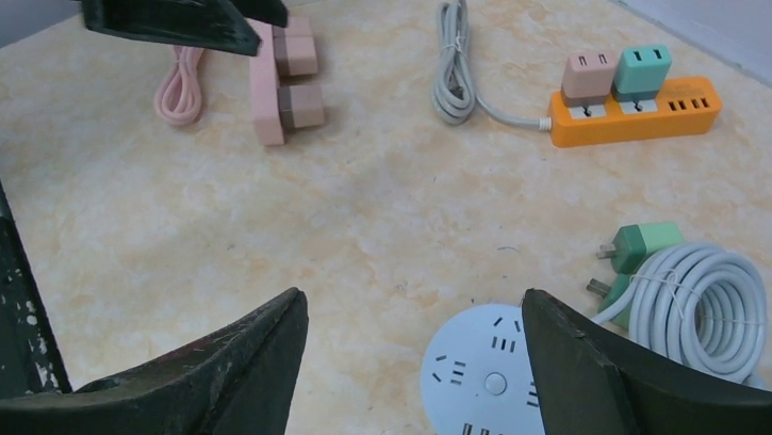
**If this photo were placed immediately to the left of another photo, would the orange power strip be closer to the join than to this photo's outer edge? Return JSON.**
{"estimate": "yes"}

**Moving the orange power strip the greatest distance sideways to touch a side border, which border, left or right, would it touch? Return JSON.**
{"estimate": "left"}

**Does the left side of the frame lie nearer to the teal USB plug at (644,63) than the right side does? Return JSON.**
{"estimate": "no"}

